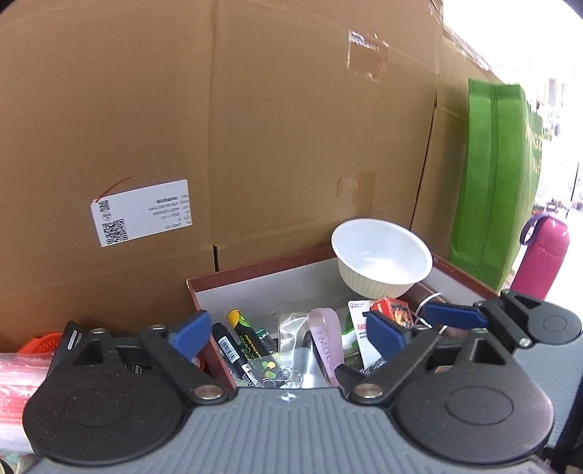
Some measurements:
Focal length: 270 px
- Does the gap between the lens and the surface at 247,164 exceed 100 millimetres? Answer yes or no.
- Yes.
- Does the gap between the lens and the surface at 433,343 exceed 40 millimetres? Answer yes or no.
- Yes.
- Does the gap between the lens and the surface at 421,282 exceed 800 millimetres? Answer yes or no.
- No.
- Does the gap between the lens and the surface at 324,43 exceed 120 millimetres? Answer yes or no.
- Yes.
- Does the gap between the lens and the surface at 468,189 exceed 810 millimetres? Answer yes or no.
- No.
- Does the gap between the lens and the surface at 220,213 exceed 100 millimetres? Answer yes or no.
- Yes.
